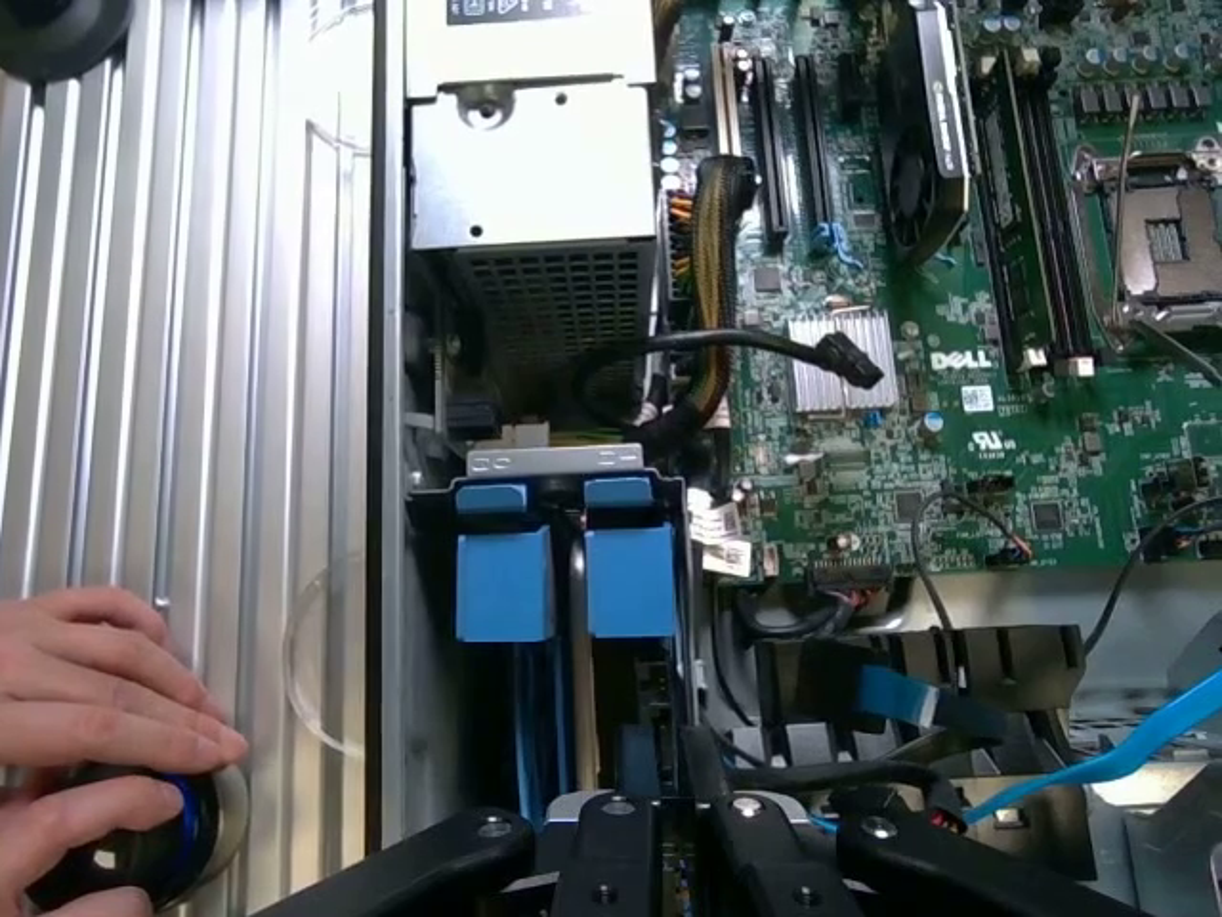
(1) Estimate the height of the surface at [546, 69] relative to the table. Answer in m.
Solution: 0.17 m
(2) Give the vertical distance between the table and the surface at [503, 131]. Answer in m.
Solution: 0.17 m
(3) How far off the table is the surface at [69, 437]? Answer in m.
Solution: 0.00 m
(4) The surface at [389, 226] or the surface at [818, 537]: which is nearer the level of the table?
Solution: the surface at [818, 537]
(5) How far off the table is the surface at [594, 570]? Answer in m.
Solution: 0.16 m
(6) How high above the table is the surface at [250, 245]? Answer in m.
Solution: 0.00 m
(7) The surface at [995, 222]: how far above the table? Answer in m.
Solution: 0.02 m
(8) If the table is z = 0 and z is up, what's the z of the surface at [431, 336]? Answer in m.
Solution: 0.15 m
